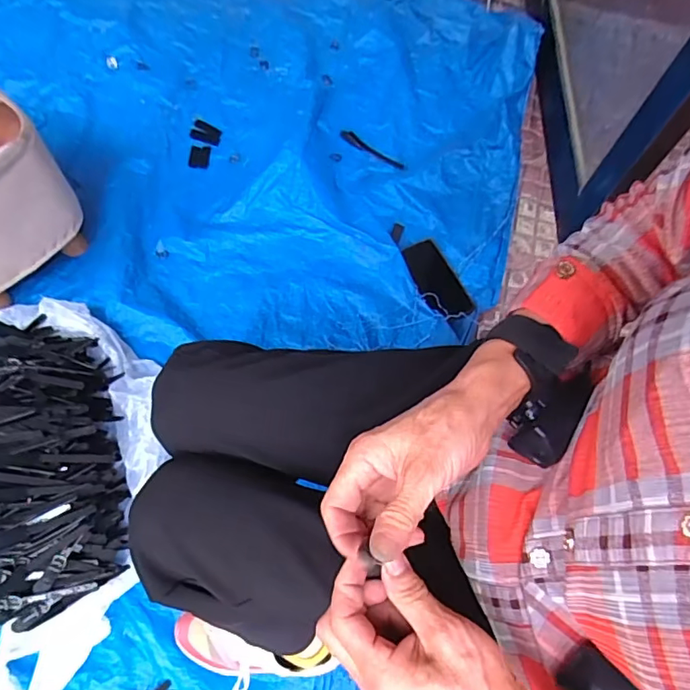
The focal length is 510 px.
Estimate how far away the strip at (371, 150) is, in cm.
98.8
